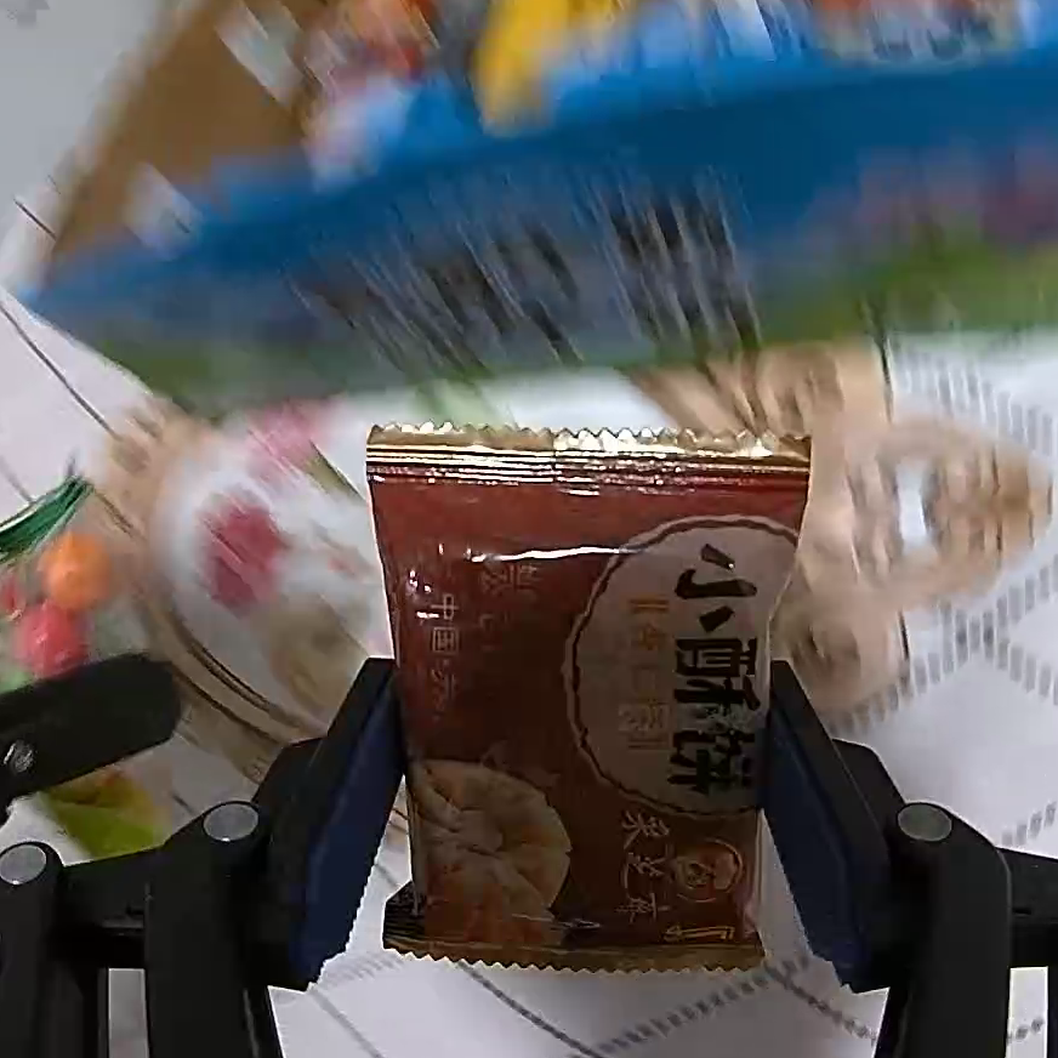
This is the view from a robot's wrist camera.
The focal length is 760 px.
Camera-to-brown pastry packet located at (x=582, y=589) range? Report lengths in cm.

It's about 10.0 cm away.

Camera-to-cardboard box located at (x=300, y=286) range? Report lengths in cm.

It's about 17.3 cm away.

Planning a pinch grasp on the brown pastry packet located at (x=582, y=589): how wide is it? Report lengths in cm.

I'd estimate 5.2 cm.

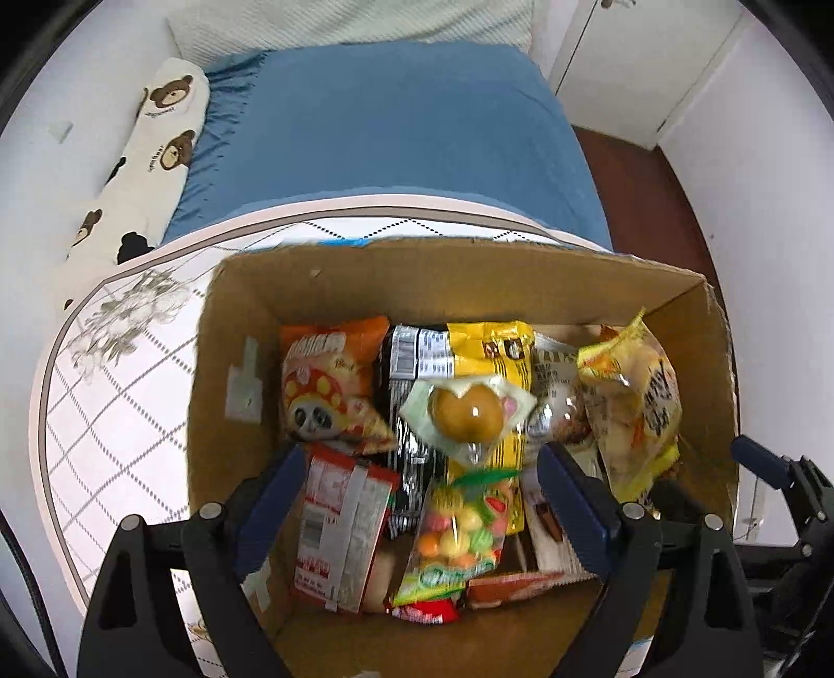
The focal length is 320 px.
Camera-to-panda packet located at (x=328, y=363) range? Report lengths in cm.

It's about 18.2 cm away.

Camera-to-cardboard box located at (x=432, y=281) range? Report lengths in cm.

It's about 18.2 cm away.

